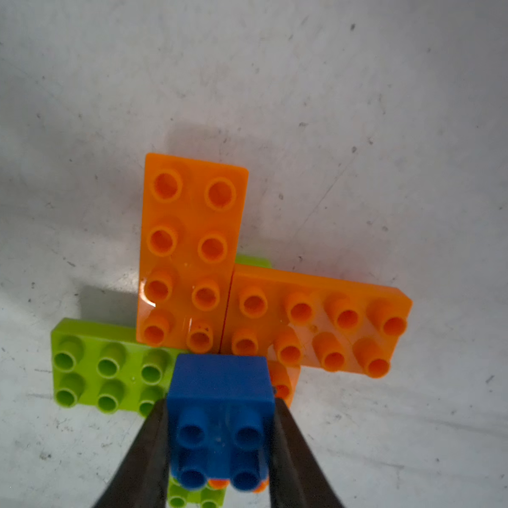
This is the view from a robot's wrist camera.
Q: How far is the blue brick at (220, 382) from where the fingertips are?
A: 17 millimetres.
